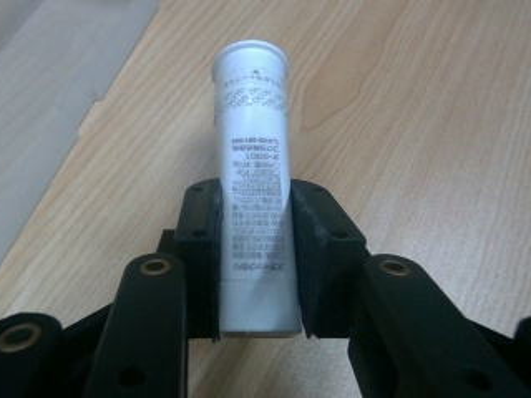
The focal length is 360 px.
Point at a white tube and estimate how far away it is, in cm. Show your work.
Location: (258, 267)
Edges: (252, 40), (260, 335)
Apparent size = sqrt((260 - 252)^2 + (335 - 40)^2) = 295 px
Actual size: about 7.7 cm
Depth = focal length * actual size / apparent size = 360 * 7.7 / 295 = 9.4 cm
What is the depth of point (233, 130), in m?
0.096
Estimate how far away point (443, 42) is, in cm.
18.2
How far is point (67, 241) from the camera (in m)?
0.139
